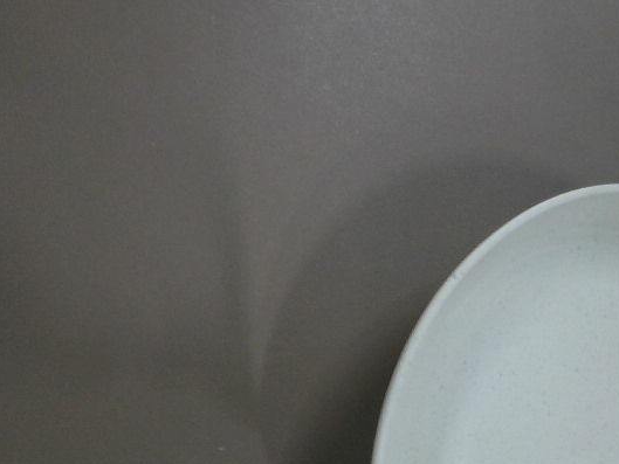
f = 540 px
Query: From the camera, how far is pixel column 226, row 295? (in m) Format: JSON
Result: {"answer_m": 0.184}
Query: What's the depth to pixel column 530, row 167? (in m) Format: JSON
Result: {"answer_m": 0.223}
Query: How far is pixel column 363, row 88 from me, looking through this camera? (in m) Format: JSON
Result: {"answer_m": 0.209}
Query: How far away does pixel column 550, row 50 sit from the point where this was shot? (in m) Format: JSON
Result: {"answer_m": 0.235}
